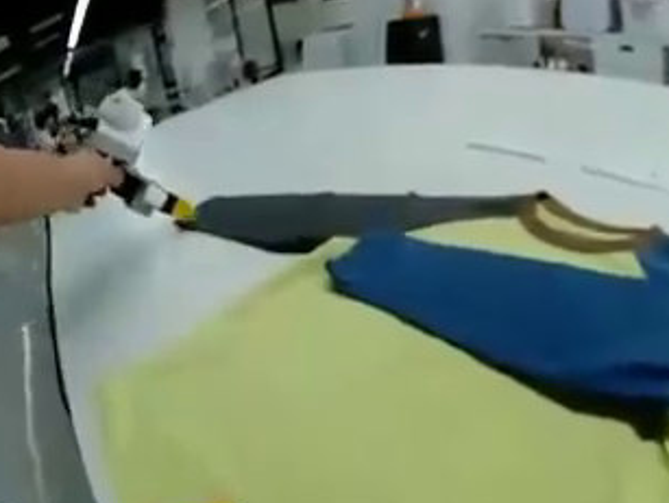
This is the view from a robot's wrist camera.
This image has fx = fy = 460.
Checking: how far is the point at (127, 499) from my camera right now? ~24.4 centimetres.
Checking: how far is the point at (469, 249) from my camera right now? ~36.6 centimetres.
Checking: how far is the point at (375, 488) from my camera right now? ~20.7 centimetres.
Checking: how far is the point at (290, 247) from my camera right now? ~46.4 centimetres.
